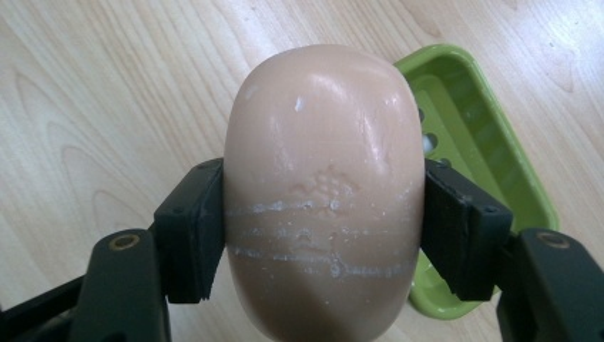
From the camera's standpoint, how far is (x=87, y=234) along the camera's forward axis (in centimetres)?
16.9

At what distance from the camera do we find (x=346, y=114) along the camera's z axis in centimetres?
7.5

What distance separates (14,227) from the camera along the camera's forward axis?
0.165m

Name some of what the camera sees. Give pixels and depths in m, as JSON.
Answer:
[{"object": "soap", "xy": [324, 193], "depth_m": 0.076}]

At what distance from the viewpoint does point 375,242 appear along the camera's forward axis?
7.9 centimetres

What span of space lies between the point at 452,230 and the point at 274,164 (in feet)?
0.154

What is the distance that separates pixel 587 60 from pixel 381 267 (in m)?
0.235

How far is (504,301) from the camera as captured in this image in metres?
0.069

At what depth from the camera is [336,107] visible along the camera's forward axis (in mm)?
75

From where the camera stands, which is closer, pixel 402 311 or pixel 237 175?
pixel 237 175

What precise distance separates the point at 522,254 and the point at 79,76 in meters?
0.212

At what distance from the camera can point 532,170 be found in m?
0.167

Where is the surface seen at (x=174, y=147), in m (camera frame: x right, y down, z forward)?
(-0.072, -0.014, 0.176)

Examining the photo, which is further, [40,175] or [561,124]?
[561,124]

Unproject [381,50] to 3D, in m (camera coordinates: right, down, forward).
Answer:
(0.050, -0.075, 0.191)

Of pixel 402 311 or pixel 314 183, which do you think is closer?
pixel 314 183

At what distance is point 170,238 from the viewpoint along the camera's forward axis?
0.068m
